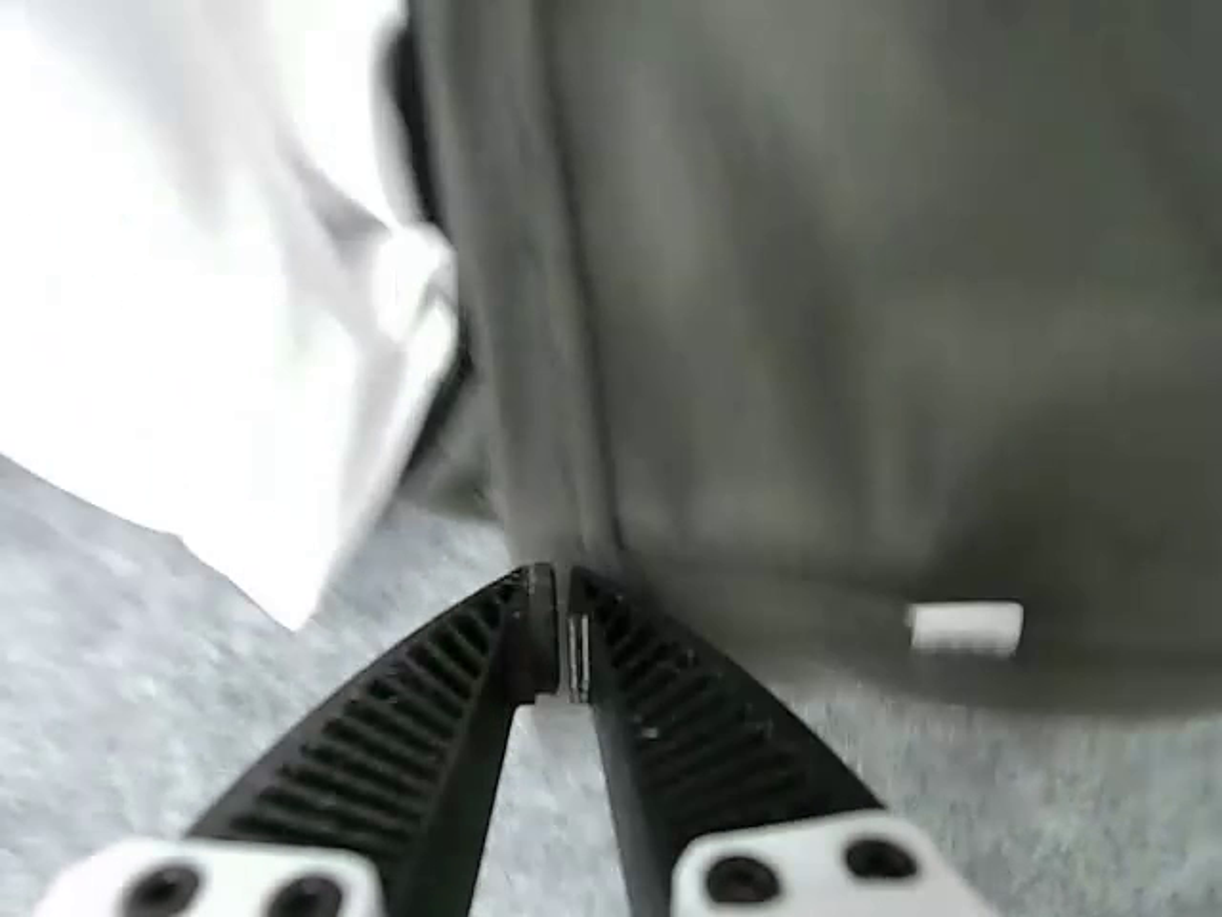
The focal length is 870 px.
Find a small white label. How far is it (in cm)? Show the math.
Location: (963, 625)
Edge pixels: (909, 630), (1020, 630)
Apparent size = 1020 - 909 = 111 px
Real size ≈ 1.7 cm
Distance from the camera = focal length × real size / apparent size = 870 × 1.7 / 111 = 13.3 cm
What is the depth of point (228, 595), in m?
0.159
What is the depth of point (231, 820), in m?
0.082
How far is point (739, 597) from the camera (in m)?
0.141
